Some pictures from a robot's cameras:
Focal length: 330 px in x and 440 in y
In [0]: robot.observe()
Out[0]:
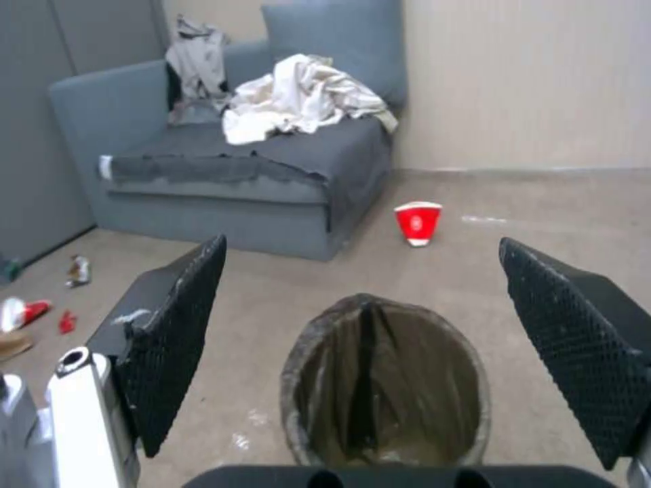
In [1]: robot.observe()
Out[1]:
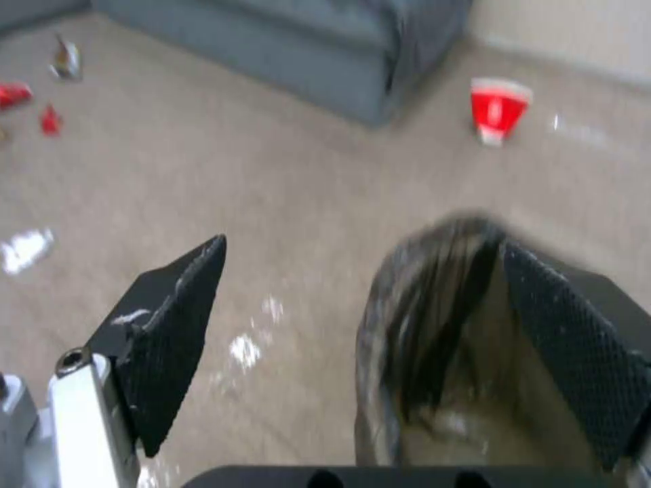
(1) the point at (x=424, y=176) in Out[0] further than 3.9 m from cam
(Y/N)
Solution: N.
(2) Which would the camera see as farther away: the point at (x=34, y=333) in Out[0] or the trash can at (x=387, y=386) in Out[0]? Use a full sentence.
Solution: Checking the point at (x=34, y=333) in Out[0] against the trash can at (x=387, y=386) in Out[0], the farther from the camera turns out to be the point at (x=34, y=333) in Out[0].
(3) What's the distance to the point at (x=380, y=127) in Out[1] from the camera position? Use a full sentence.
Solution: The z-distance from the camera to the point at (x=380, y=127) in Out[1] is 0.94 m.
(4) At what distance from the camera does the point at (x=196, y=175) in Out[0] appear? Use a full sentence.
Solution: The point at (x=196, y=175) in Out[0] appears at a camera distance of 1.25 m.
